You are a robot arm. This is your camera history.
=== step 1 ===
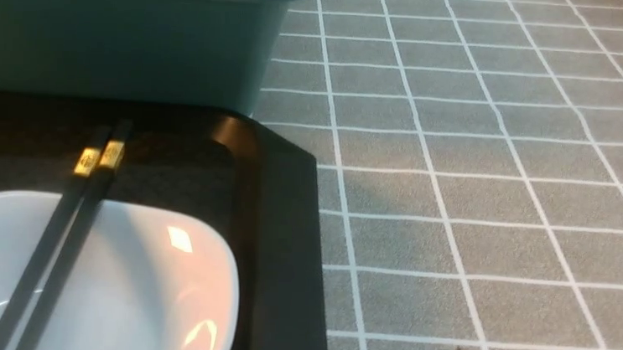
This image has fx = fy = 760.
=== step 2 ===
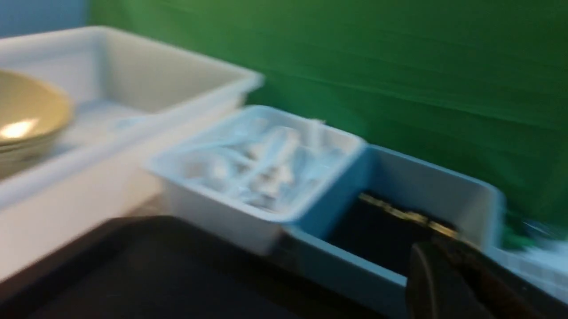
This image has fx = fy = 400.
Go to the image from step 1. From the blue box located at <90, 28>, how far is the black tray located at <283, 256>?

Looks like 6.3 inches.

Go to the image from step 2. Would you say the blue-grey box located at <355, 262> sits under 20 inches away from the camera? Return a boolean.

True

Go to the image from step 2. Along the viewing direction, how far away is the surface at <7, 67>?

It's about 26.9 inches away.

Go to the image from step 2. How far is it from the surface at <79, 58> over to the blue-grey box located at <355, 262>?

Approximately 27.9 inches.

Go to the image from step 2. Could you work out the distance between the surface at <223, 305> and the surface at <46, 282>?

It's about 7.2 inches.

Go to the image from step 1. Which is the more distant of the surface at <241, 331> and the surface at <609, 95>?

The surface at <609, 95> is more distant.

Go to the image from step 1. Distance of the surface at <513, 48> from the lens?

Roughly 20.9 inches from the viewpoint.

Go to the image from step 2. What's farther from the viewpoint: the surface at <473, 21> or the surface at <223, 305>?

The surface at <473, 21>.

